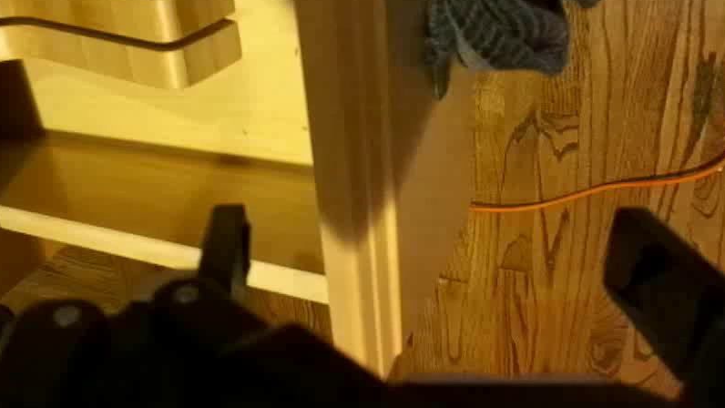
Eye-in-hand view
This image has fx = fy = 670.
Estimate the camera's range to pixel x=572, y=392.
Approx. 10.0 cm.
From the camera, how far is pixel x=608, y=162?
Approx. 110.5 cm.
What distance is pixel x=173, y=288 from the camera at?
Approx. 11.8 cm.
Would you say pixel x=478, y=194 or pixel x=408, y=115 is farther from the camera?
Pixel x=478, y=194.
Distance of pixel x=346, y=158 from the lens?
Approx. 19.2 cm.
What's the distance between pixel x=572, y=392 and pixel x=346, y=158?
Approx. 10.7 cm.
